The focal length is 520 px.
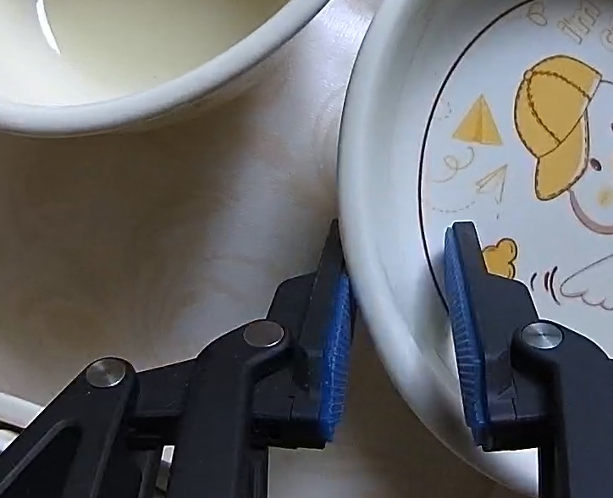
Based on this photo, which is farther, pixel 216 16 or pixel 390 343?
pixel 216 16

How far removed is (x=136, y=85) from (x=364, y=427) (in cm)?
11.4

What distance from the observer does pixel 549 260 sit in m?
0.135

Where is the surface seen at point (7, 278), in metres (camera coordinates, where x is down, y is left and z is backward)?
(0.015, 0.090, -0.139)

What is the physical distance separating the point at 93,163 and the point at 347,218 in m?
0.078

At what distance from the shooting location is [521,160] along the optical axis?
5.30 inches

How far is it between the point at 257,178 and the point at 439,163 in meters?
0.049

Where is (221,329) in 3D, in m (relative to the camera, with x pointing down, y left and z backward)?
(0.023, 0.023, -0.141)

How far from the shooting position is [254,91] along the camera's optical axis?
139 millimetres

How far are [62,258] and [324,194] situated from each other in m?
0.079

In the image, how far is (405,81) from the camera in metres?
0.128

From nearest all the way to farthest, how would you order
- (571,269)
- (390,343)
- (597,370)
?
(597,370), (390,343), (571,269)

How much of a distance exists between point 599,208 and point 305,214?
8.5 centimetres

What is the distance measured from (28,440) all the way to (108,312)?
0.244 feet

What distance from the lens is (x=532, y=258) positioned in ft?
0.441

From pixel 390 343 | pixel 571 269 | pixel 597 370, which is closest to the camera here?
pixel 597 370

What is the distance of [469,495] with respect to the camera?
0.142 meters

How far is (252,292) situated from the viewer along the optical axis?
14.0 centimetres

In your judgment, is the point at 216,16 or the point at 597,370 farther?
the point at 216,16

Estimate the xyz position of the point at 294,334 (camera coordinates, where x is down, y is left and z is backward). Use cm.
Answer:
(1.5, 0.2, -8.9)

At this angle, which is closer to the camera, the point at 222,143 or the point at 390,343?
the point at 390,343

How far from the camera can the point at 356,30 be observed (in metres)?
0.138

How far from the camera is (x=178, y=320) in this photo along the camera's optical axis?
5.54 inches
